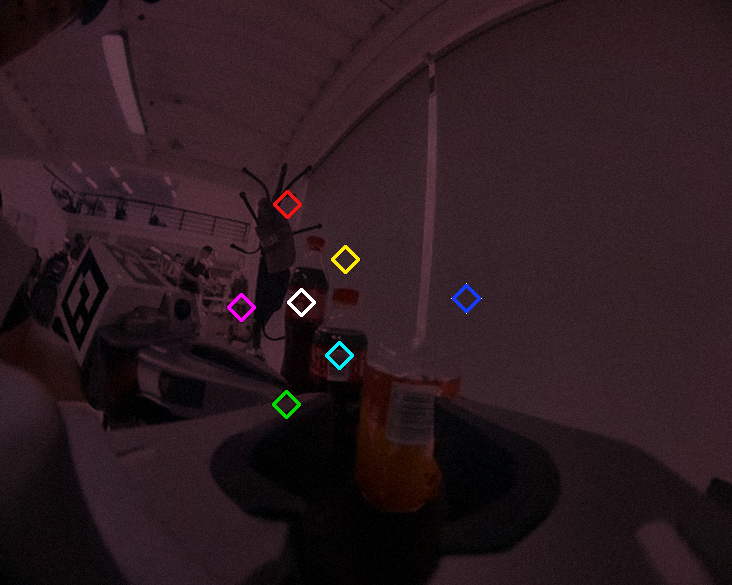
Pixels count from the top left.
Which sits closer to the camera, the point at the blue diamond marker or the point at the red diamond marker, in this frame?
The point at the blue diamond marker.
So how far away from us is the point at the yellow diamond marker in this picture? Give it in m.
1.229 m.
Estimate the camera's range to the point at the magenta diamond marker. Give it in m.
3.304 m.
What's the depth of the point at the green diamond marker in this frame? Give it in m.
0.081 m.
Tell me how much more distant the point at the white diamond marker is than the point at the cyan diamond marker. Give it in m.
0.093 m.
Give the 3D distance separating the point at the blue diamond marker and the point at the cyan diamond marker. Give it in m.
0.502 m.
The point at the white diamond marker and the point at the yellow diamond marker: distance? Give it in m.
0.957 m.
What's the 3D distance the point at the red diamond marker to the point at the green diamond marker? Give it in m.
2.512 m.
